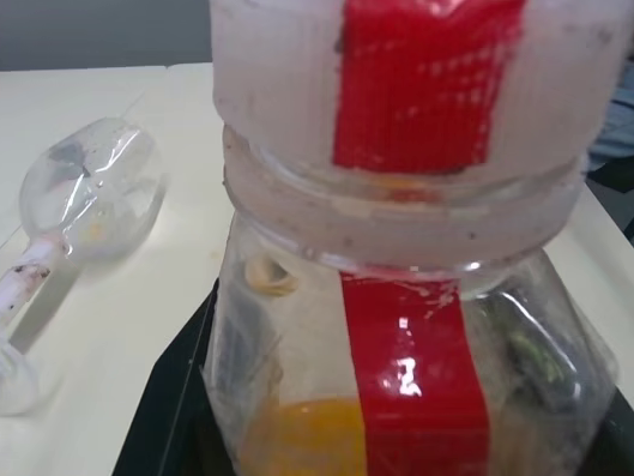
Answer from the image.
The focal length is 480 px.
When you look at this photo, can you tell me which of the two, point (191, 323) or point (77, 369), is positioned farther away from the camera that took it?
Point (77, 369) is more distant.
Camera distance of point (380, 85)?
That's 7.4 centimetres.
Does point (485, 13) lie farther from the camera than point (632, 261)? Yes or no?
No
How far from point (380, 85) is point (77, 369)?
I'd say 23.2 centimetres.
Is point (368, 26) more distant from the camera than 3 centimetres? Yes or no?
Yes
